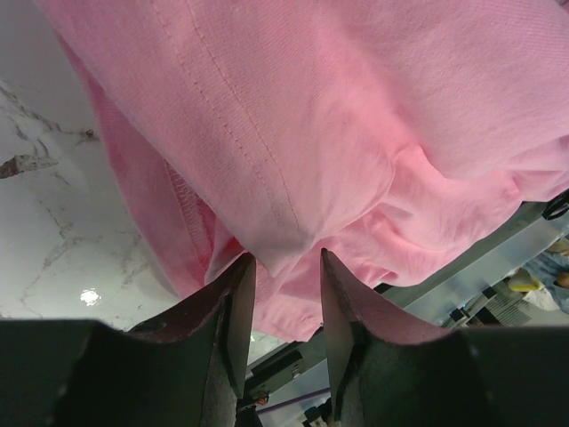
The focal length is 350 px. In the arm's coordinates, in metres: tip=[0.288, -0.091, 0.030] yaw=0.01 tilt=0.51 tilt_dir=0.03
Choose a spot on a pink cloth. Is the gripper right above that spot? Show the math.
Pink cloth: pixel (376, 131)
Going straight down, the gripper lands at: (285, 258)
Error right in the picture ≈ 0.049 m
Error up in the picture ≈ 0.040 m
Picture right, in the arm's axes = (cos(yaw), sin(yaw)) = (cos(0.01), sin(0.01)) = (1.000, 0.010)
Picture up, in the arm's axes = (-sin(yaw), cos(yaw)) = (-0.010, 1.000)
Move = error right × picture right + error up × picture up = 0.049 × (1.000, 0.010) + 0.040 × (-0.010, 1.000) = (0.049, 0.040) m
New position = tip + move = (0.288, -0.091) + (0.049, 0.040) = (0.337, -0.051) m
Distance to move = √(0.049² + 0.040²) = 0.063 m
Lined up (within 0.02 m)? 0.063 ≥ 0.02, so no
